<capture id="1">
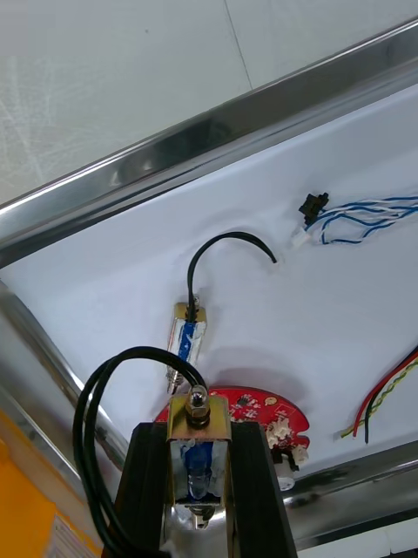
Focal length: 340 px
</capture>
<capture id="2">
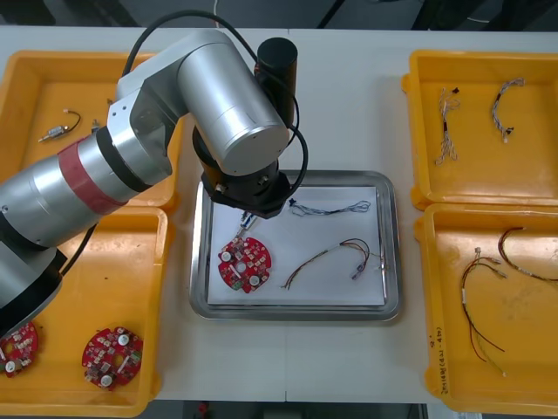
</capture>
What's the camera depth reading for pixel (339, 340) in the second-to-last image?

18.5 cm

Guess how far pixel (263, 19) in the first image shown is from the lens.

12.7 cm

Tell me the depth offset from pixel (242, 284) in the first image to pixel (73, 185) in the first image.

-4.9 cm

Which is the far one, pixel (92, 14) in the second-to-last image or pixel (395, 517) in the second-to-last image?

Pixel (395, 517) in the second-to-last image

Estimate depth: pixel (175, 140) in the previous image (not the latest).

11.5 cm

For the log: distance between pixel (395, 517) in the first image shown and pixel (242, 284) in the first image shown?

17.7 cm

